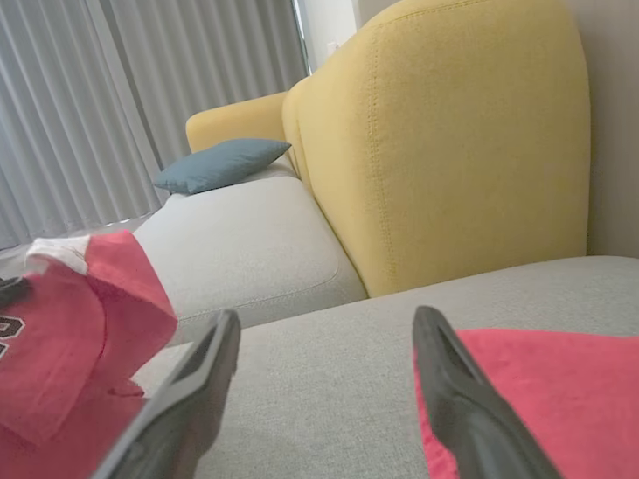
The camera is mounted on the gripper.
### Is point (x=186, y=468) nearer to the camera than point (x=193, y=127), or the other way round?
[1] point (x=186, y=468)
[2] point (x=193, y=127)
1

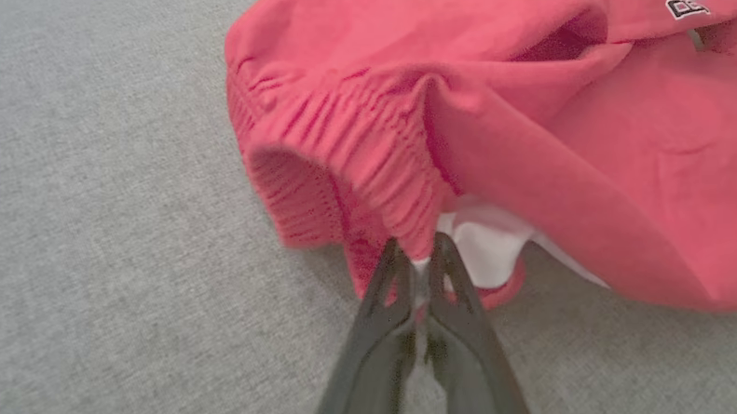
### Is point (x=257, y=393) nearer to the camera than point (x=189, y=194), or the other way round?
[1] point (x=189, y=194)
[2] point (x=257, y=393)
2

